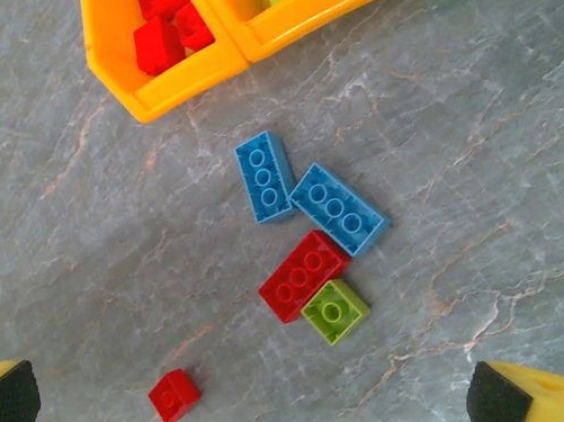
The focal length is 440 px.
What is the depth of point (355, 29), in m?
0.320
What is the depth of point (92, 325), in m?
0.461
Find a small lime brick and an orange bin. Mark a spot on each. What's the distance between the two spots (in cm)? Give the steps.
Small lime brick: at (337, 308), depth ≈ 29.4 cm
Orange bin: at (108, 0), depth ≈ 38.7 cm
Difference in the image plane ≈ 31.3 cm
Depth difference = 38.7 - 29.4 = 9.3 cm
Total distance = sqrt(difference in the image plane^2 + depth difference^2) = sqrt(31.3^2 + 9.3^2) = 32.7 cm
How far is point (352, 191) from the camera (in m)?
0.295
